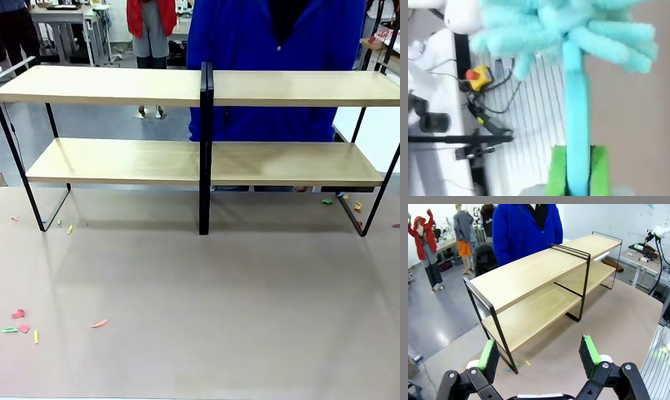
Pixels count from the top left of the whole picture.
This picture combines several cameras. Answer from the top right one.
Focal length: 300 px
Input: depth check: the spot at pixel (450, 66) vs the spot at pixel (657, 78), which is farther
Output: the spot at pixel (450, 66)
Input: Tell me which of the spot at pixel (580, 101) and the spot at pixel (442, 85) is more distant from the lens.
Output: the spot at pixel (442, 85)
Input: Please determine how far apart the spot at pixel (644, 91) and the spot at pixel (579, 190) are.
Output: approximately 663 millimeters
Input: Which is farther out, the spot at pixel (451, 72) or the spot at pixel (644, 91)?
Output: the spot at pixel (451, 72)
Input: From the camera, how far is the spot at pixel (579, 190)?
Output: approximately 119 millimeters
